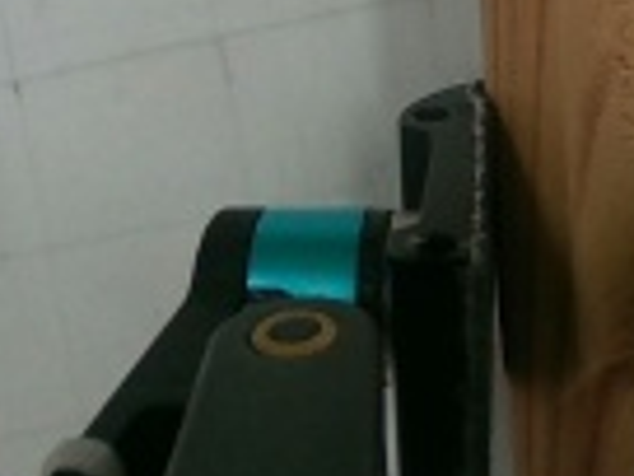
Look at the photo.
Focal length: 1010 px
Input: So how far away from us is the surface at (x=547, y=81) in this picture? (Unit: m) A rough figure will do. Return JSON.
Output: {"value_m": 0.09}
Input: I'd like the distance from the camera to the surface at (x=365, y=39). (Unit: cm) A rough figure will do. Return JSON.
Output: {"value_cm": 11}
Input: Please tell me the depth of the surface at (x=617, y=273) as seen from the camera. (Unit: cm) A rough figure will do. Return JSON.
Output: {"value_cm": 8}
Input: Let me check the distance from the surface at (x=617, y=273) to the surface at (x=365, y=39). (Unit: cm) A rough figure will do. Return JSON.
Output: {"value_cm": 4}
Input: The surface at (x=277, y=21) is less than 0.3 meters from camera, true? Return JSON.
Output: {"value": true}
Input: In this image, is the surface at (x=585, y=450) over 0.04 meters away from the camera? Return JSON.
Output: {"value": true}
